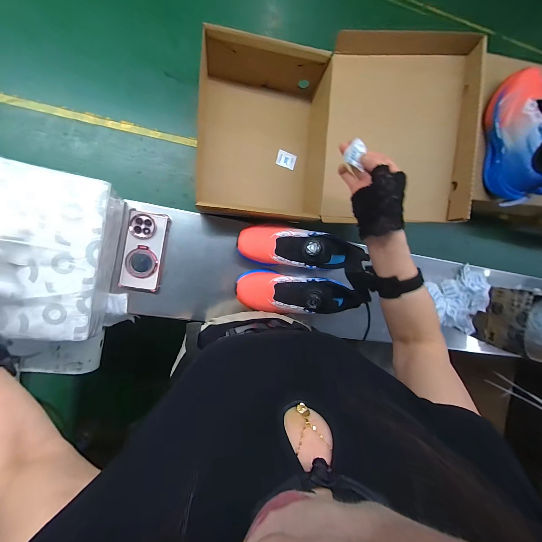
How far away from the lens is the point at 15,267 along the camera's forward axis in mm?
414

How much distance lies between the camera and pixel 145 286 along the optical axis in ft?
1.68

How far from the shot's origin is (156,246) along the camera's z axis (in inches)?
20.21

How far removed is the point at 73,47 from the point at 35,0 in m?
0.09

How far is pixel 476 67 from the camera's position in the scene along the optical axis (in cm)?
43.4

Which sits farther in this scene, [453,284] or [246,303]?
[453,284]

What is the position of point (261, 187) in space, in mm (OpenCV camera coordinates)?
(-23, -207, 606)

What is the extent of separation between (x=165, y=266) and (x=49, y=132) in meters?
0.36

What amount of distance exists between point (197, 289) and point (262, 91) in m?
0.49

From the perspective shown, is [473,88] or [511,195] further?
[511,195]

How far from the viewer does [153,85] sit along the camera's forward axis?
21.71 inches

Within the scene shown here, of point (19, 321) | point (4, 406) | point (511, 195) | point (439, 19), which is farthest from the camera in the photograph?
point (439, 19)

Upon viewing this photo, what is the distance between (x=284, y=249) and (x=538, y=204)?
643 mm

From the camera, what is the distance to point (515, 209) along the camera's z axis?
2.148 ft

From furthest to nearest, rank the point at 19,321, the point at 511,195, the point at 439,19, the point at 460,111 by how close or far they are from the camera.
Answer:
the point at 439,19 → the point at 511,195 → the point at 460,111 → the point at 19,321

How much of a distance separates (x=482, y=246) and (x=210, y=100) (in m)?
0.80

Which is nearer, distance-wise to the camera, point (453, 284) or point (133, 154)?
point (133, 154)

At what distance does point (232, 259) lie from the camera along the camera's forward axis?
556 mm

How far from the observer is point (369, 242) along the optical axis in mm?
362

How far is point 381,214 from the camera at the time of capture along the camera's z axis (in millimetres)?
327

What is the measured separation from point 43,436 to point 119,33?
2.478 ft

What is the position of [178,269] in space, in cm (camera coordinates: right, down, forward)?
(-20.2, -0.4, 53.8)

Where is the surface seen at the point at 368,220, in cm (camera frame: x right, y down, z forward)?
(14.0, -7.2, 35.2)
